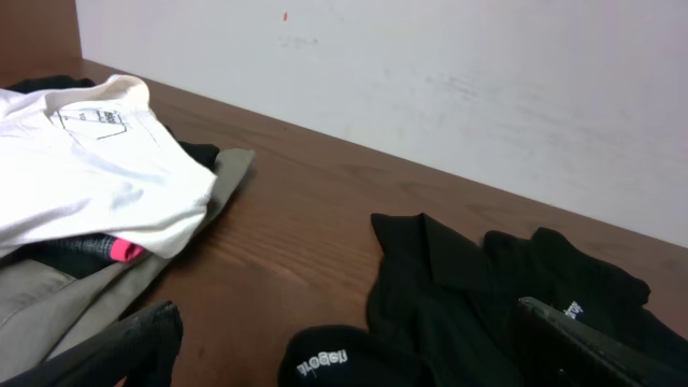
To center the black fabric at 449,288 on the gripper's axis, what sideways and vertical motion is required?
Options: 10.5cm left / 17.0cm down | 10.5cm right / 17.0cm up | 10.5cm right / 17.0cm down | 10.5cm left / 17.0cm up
10.5cm right / 17.0cm down
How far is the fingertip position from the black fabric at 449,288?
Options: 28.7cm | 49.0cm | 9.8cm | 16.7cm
28.7cm
